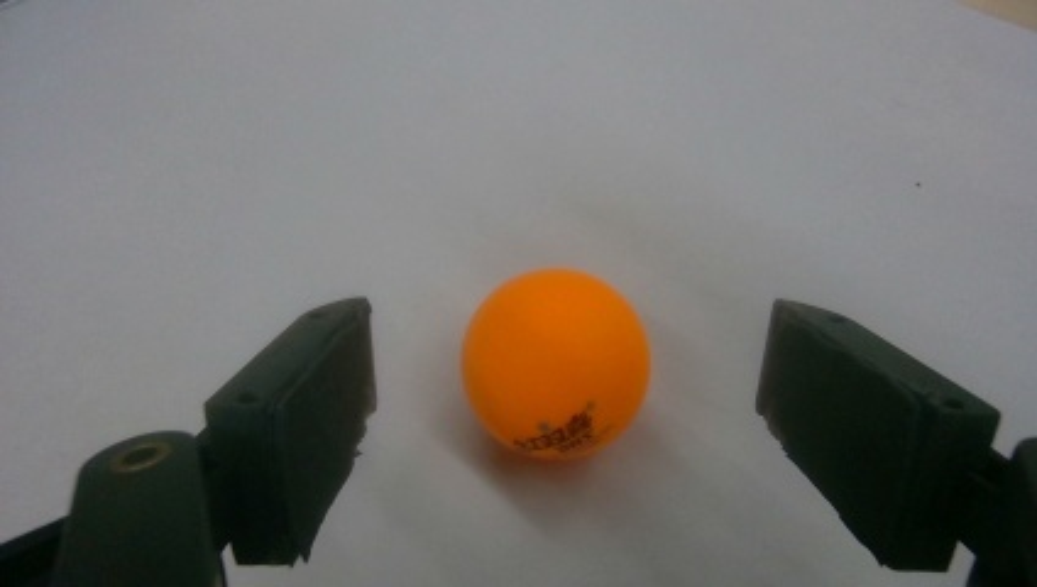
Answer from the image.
Could a parallel gripper set to 7 cm close around the small glossy orange ping-pong ball @ x=556, y=365? Reply YES or NO. Answer: YES
What distance is the small glossy orange ping-pong ball @ x=556, y=365 from the camera at? Answer: Somewhere near 10.1 cm.
